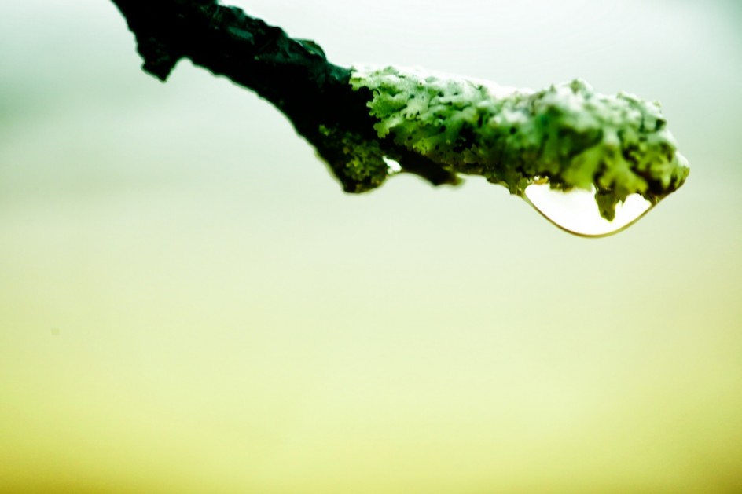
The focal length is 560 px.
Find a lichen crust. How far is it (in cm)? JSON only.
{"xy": [529, 133], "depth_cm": 2.5}
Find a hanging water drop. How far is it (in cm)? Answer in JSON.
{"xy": [584, 210], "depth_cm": 3.1}
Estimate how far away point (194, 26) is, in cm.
3.1
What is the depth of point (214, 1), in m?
0.031
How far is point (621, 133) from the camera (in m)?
0.024
